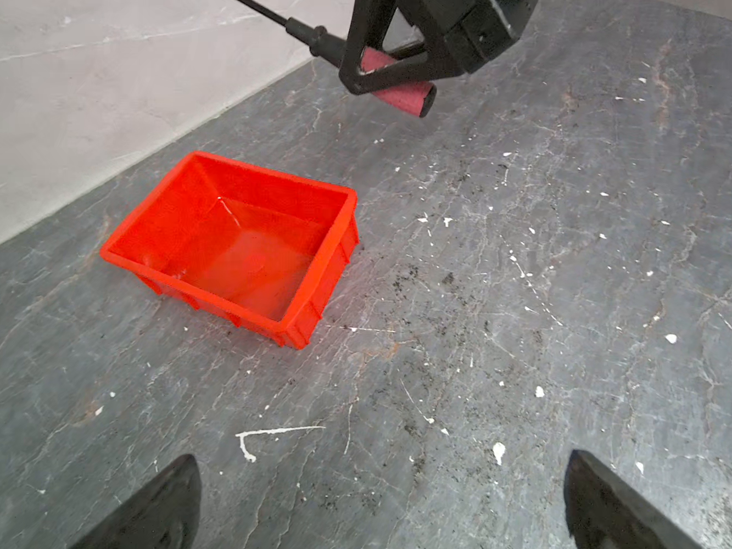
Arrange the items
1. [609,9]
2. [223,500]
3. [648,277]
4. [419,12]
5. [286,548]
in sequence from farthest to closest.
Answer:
[609,9], [648,277], [223,500], [286,548], [419,12]

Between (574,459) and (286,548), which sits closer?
(574,459)

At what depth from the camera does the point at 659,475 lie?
237mm

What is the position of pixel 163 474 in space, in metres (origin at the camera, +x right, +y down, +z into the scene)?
(-0.045, 0.042, 0.085)

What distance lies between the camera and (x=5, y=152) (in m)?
0.420

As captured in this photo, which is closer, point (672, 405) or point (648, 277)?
point (672, 405)

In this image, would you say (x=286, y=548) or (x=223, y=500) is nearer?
(x=286, y=548)

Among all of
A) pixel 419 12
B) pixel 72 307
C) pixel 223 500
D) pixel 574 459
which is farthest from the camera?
pixel 72 307

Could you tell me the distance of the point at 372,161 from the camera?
17.09 inches

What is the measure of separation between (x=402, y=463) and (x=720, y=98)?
0.519m

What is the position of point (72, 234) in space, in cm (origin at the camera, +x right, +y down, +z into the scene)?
(-33.8, -4.4, 44.4)

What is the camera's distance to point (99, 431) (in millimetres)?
313

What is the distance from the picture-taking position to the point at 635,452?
246 millimetres

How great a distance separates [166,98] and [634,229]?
572 millimetres

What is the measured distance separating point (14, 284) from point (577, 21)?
78.6cm

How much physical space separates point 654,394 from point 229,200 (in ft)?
1.413

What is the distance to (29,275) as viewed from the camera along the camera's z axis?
41.7 centimetres

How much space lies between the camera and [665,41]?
1.562ft

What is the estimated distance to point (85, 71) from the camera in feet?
1.418

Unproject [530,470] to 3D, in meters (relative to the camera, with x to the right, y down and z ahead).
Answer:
(0.114, 0.127, 0.251)

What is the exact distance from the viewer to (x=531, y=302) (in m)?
0.313

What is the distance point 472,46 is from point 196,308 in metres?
0.306

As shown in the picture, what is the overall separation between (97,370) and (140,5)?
38.3 cm
